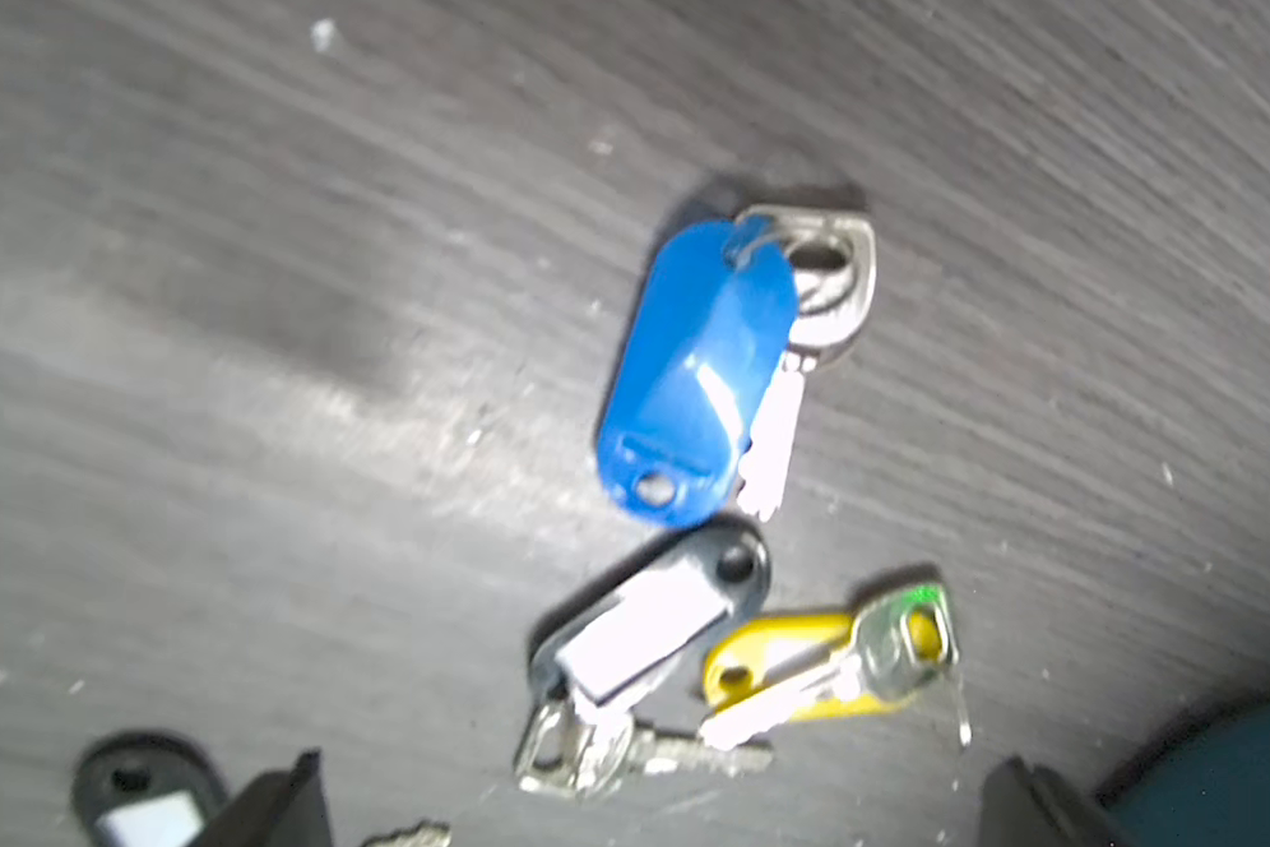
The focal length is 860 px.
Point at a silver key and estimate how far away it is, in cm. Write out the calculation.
Location: (900, 651)
Opposite edges: (702, 739), (951, 618)
Apparent size = √((951 − 702)² + (739 − 618)²) = 277 px
Actual size ≈ 5.4 cm
Distance from the camera = focal length × actual size / apparent size = 860 × 5.4 / 277 = 16.8 cm
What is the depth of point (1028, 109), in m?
0.13
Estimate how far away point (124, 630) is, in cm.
13.6
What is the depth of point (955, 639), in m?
0.17
